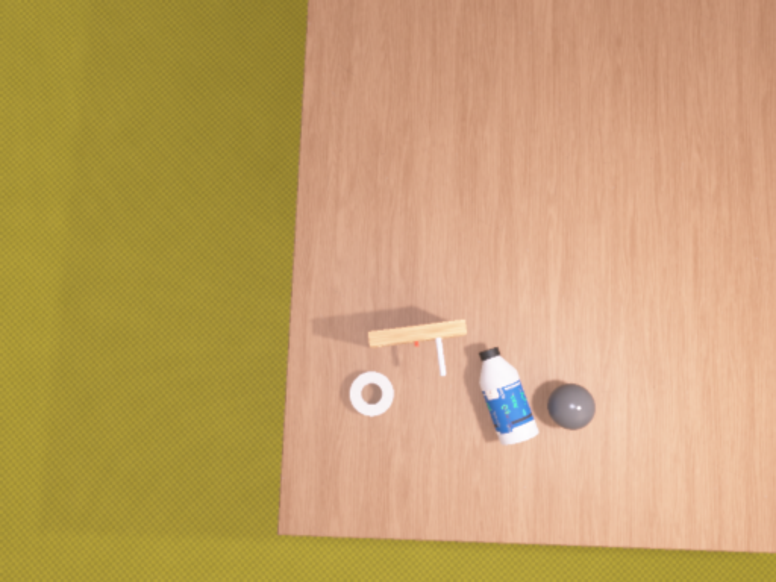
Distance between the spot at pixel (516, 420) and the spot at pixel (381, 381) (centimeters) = 19.9
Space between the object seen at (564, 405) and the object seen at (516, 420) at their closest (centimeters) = 2.3
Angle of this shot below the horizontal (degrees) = 83
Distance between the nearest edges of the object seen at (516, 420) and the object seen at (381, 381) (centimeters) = 12.6
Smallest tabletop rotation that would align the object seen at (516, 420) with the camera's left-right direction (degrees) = 71
